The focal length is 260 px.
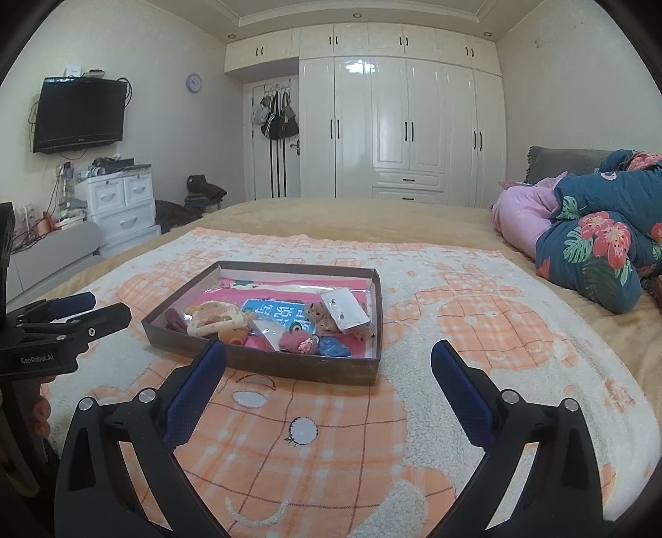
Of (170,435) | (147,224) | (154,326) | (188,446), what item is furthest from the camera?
(147,224)

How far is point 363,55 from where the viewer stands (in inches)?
80.03

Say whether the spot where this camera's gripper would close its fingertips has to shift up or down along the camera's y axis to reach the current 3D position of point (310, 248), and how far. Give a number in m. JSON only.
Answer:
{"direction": "up", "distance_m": 0.094}

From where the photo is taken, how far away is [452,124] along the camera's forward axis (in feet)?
7.14

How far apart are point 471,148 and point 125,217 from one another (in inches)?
125.65

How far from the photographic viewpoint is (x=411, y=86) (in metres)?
2.10

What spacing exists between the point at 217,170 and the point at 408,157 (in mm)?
2218

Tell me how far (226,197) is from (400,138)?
2209 mm

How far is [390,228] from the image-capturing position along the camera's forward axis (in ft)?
2.94

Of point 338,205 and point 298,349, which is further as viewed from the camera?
point 338,205

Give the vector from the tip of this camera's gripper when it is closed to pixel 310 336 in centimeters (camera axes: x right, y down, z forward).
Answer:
(-1.9, 2.9, 12.2)

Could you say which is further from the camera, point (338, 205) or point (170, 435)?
point (338, 205)

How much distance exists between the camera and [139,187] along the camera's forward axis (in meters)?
1.29

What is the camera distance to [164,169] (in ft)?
6.06

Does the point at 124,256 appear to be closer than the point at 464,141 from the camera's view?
Yes

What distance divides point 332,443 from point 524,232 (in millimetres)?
799

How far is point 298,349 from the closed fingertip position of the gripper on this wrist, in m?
0.12

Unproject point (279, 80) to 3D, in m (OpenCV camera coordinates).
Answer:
(-0.663, -2.608, 2.685)

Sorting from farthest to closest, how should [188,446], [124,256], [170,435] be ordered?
[124,256] → [188,446] → [170,435]

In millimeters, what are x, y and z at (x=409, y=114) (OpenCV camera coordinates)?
(865, -1687, 2236)

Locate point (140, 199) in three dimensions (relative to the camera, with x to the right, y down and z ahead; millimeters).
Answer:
(-1274, -493, 1321)

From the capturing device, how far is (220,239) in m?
0.74

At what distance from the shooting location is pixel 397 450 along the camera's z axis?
0.535 ft

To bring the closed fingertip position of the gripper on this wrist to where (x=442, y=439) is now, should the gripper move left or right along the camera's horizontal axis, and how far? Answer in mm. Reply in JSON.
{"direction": "right", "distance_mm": 95}

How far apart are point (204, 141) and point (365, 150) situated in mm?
1800

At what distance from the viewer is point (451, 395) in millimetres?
82

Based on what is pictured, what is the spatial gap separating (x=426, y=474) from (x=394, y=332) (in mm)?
200
